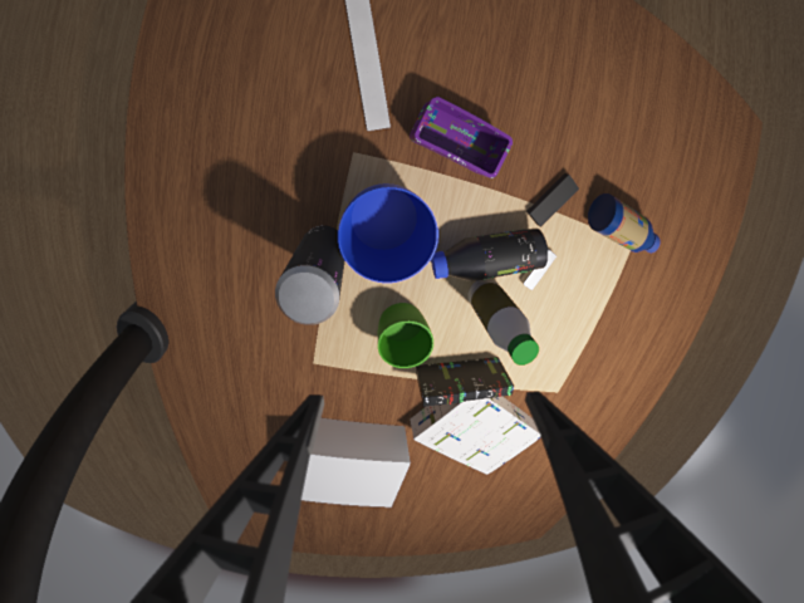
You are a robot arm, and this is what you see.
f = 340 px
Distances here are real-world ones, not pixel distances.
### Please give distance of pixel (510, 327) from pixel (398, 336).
Roughly 6 inches

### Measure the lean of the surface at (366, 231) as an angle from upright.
Roughly 90 degrees

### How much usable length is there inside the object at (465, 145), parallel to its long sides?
Roughly 3 inches

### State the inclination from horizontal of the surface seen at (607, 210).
Roughly 90 degrees

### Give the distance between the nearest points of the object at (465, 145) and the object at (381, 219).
Roughly 2 inches

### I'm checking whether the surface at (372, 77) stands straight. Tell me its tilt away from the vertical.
Roughly 90 degrees

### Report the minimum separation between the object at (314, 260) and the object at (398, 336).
Roughly 3 inches

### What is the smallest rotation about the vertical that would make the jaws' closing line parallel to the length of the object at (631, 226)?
Roughly 18 degrees

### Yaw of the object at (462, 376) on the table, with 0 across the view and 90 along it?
Roughly 1 degree

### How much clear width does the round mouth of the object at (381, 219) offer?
Roughly 3 inches

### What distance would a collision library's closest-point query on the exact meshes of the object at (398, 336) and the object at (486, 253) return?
Roughly 2 inches

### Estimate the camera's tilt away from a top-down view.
Roughly 28 degrees

